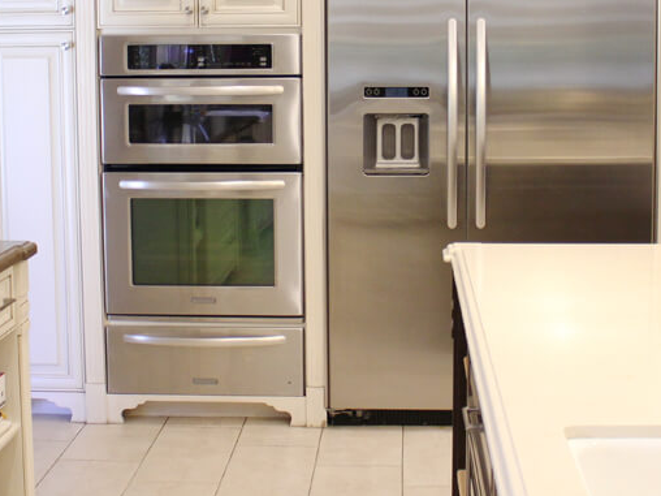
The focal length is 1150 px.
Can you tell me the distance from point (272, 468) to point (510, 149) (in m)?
1.36

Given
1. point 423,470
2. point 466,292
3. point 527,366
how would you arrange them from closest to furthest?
1. point 527,366
2. point 466,292
3. point 423,470

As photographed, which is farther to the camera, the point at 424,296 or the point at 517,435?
the point at 424,296

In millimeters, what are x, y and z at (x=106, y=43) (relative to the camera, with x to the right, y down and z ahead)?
(-806, -733, 4087)

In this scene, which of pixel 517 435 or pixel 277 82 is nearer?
pixel 517 435

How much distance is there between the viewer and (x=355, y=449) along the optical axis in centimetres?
403

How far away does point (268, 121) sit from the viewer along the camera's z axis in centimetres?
410

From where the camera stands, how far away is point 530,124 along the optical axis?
4.01 m

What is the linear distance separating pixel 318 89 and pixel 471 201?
67 centimetres

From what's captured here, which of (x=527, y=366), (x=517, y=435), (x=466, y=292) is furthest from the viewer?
(x=466, y=292)

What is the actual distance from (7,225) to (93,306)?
1.46ft

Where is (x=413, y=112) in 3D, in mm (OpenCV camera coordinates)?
(291, -477, 4024)

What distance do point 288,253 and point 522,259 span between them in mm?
1451

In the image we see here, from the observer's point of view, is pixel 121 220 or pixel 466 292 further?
pixel 121 220

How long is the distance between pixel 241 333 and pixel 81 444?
0.68 meters

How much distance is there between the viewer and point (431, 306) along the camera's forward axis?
13.6ft

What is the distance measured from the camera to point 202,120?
4.12 metres

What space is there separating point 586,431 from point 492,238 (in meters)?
2.50

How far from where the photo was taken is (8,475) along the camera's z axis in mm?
3035

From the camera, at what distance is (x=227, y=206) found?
4.16m

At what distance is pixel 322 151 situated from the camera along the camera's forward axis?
4.08 meters

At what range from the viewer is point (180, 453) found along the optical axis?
401 centimetres

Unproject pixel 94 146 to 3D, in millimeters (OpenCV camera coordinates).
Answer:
(-859, -370, 4171)
